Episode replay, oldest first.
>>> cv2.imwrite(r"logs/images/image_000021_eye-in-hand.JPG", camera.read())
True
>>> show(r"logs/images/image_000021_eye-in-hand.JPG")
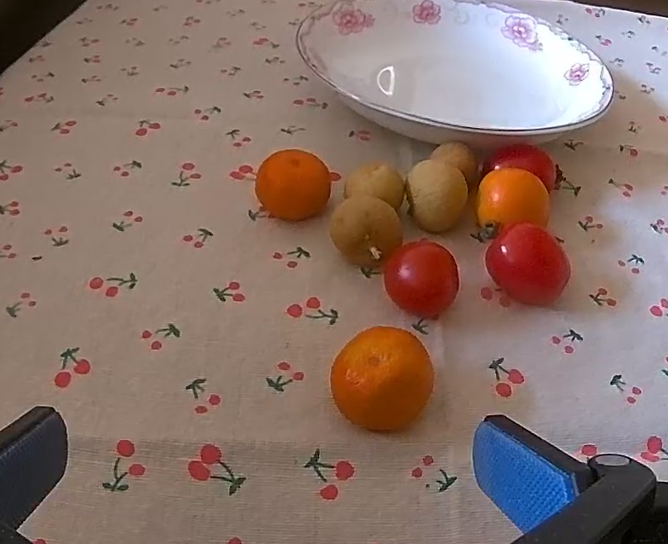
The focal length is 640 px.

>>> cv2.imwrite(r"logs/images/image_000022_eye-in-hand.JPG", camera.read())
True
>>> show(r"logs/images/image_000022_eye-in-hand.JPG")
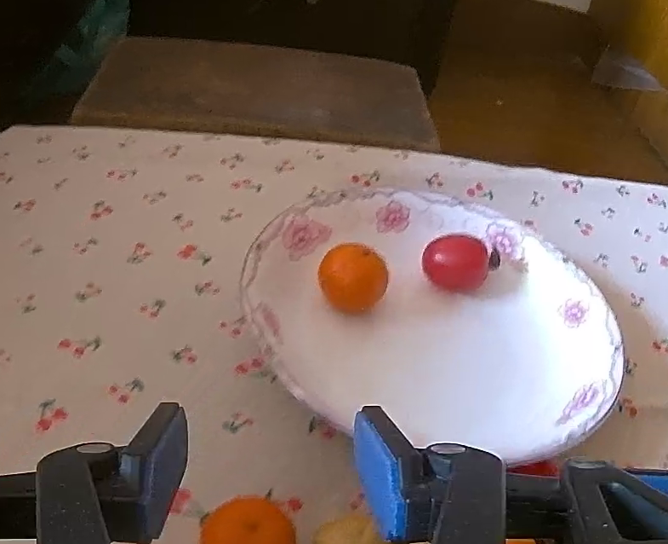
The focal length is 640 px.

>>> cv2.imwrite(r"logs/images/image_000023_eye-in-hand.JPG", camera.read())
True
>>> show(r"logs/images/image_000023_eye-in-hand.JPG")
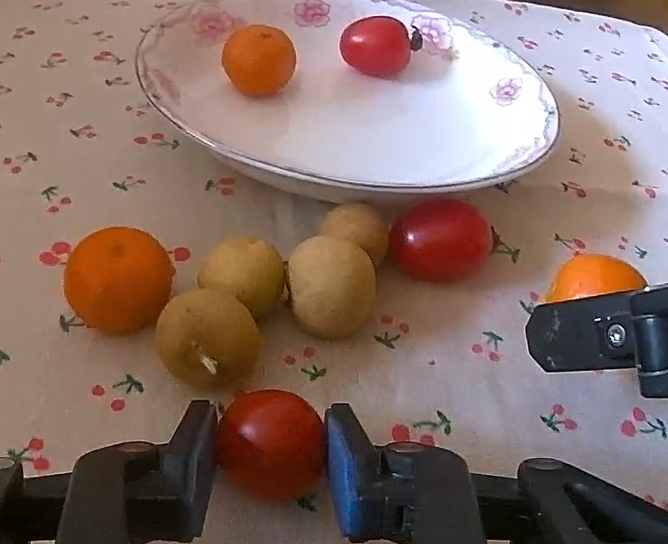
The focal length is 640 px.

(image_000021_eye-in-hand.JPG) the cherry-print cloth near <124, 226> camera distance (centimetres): 27.1
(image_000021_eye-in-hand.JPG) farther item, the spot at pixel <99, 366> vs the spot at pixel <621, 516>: spot at pixel <99, 366>
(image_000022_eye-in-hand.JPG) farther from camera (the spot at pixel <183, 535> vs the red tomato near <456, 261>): red tomato near <456, 261>
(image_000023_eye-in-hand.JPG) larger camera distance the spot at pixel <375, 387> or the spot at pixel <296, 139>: spot at pixel <296, 139>
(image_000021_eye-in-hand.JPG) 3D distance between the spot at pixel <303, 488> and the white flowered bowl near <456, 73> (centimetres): 28.3
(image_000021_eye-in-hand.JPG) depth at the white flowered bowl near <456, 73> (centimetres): 38.3
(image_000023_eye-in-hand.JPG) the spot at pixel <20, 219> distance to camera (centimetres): 21.2
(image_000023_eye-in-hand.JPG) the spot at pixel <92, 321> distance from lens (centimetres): 17.9
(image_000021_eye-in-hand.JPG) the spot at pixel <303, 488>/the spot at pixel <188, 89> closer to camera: spot at pixel <303, 488>
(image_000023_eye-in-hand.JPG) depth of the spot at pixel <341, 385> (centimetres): 19.0
